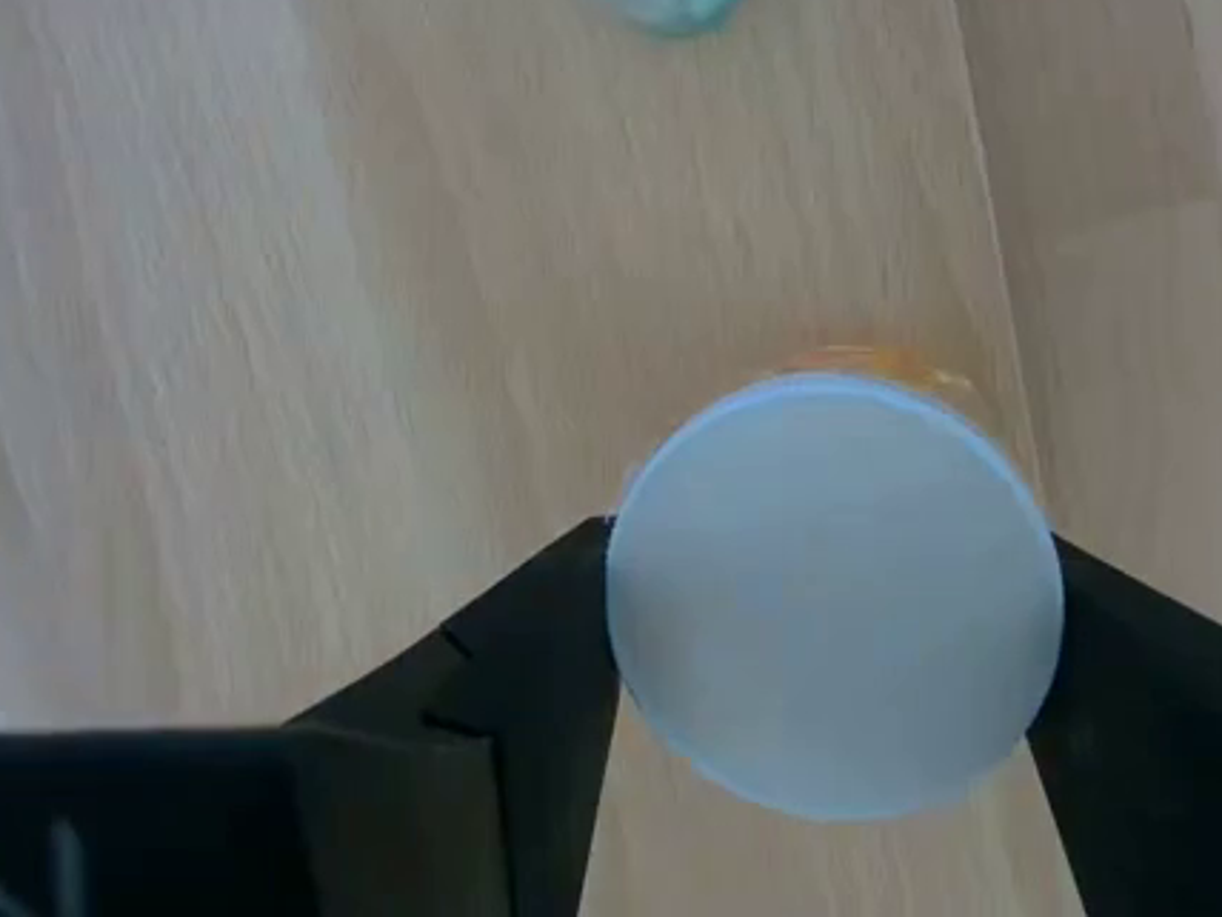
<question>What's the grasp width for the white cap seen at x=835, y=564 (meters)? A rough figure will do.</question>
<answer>My estimate is 0.04 meters.</answer>
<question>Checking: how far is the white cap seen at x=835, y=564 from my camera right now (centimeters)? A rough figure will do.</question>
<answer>Looks like 9 centimeters.</answer>
